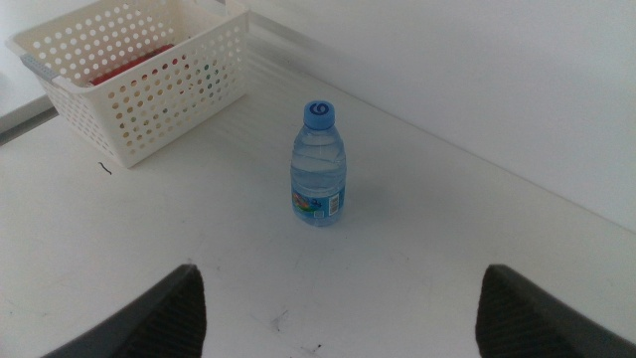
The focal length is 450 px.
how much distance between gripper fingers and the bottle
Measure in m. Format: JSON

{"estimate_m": 0.36}

